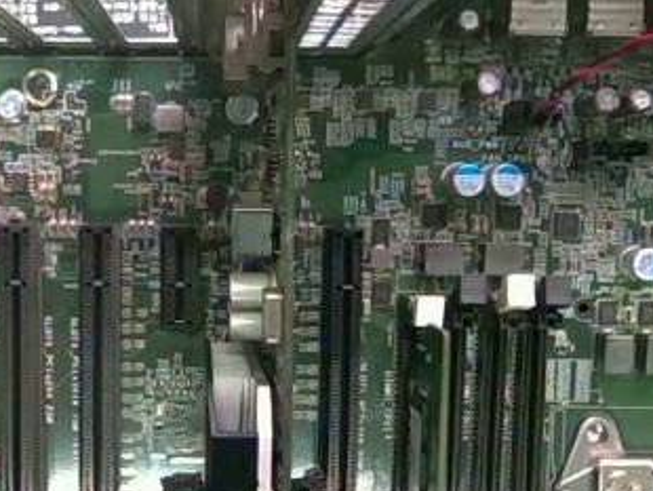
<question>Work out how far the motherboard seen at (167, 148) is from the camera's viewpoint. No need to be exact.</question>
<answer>From the lens, the motherboard seen at (167, 148) is about 21 centimetres away.</answer>
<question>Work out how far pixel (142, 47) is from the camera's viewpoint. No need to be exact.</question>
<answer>From the lens, pixel (142, 47) is about 20 centimetres away.</answer>
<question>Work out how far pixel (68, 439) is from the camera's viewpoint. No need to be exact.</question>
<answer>From the lens, pixel (68, 439) is about 21 centimetres away.</answer>
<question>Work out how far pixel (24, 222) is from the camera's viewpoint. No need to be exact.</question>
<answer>From the lens, pixel (24, 222) is about 20 centimetres away.</answer>
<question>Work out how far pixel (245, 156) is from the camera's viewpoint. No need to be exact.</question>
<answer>From the lens, pixel (245, 156) is about 21 centimetres away.</answer>
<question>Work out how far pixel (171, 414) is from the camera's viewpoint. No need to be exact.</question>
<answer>From the lens, pixel (171, 414) is about 21 centimetres away.</answer>
